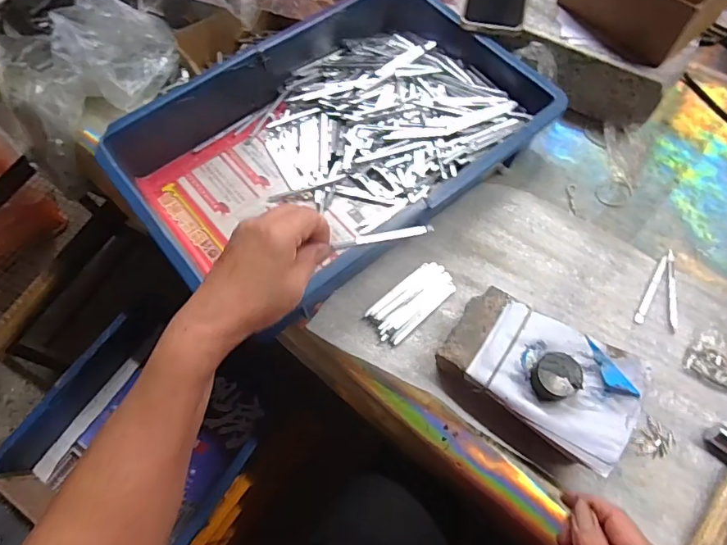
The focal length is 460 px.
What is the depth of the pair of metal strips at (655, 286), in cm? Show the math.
Endpoints: (669, 250), (674, 334)
Physical size ≈ 8.8 cm
Size in pixels = sqrt((674 - 669)^2 + (334 - 250)^2) = 84 px
Depth = focal length * physical size / size in pixels = 460 * 8.8 / 84 = 48.2 cm
